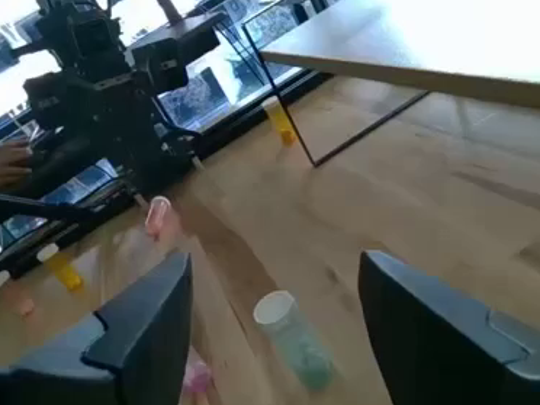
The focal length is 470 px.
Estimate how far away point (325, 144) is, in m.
0.584
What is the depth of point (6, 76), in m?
3.371
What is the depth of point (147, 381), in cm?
6.9
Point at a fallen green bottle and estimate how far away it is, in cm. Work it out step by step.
Pixel: (293, 337)
Opposite edges: (266, 296), (327, 385)
Apparent size = √((327 − 266)² + (385 − 296)²) = 108 px
Real size ≈ 7.2 cm
Distance from the camera = focal length × real size / apparent size = 470 × 7.2 / 108 = 31.3 cm
